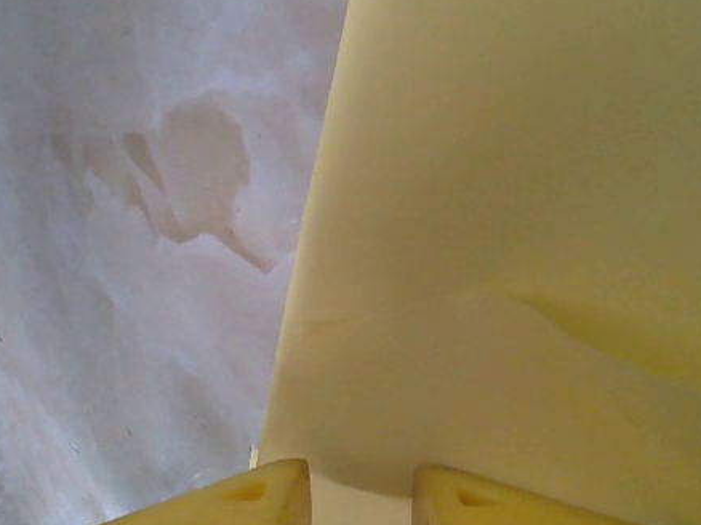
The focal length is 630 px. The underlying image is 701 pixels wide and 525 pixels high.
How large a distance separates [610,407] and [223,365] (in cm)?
7.7

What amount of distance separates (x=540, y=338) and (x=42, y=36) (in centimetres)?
12.8

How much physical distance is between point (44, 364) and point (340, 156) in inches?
6.23

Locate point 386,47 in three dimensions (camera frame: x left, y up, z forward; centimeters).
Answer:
(-0.4, 2.6, 7.6)

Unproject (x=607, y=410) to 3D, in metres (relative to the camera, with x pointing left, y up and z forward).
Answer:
(-0.028, -0.016, 0.068)

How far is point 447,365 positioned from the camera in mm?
83

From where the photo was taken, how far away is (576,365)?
0.069m

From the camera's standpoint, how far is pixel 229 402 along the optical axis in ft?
0.415

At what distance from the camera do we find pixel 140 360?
0.151 meters

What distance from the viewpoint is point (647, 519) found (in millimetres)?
69

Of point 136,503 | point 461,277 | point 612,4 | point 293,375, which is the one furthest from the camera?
point 136,503

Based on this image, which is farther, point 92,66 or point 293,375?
point 92,66

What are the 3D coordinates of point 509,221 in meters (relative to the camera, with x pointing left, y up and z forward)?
(-0.018, 0.005, 0.070)

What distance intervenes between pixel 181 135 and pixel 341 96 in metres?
0.041

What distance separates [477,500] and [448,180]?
0.129 ft

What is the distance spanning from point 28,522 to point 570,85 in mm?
301

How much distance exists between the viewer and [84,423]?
19.1 cm

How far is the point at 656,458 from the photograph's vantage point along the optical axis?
6.6 cm

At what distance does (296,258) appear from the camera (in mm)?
99

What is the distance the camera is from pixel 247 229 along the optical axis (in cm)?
10.6

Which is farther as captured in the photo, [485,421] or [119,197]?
[119,197]

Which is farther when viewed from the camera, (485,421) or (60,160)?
(60,160)

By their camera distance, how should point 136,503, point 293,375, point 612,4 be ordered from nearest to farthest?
1. point 612,4
2. point 293,375
3. point 136,503
